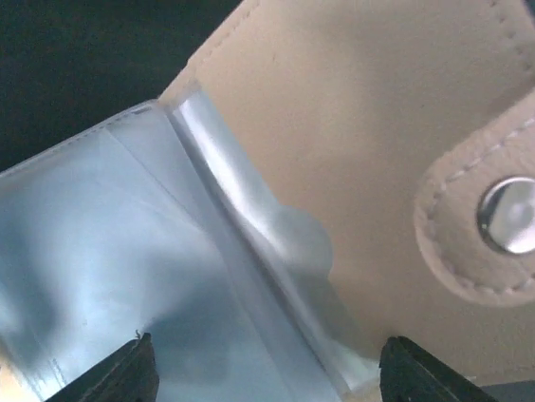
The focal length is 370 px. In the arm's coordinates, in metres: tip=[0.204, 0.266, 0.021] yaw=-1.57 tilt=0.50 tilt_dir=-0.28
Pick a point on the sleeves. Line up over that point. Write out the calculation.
Sleeves: at (129, 257)
Going straight down, the gripper lands at: (266, 354)
Error right in the image ≈ -0.035 m
Error up in the image ≈ 0.026 m
Image right, in the arm's axes = (cos(yaw), sin(yaw)) = (cos(-1.57), sin(-1.57)) = (0.001, -1.000)
Image up, in the arm's axes = (-sin(yaw), cos(yaw)) = (1.000, 0.001)
Move = error right × image right + error up × image up = -0.035 × (0.001, -1.000) + 0.026 × (1.000, 0.001) = (0.026, 0.035) m
Goal = tip + move = (0.204, 0.266) + (0.026, 0.035) = (0.230, 0.301) m
Length of the move = √(0.026² + 0.035²) = 0.044 m
Lined up to begin with (within 0.02 m)? 0.044 ≥ 0.02, so no
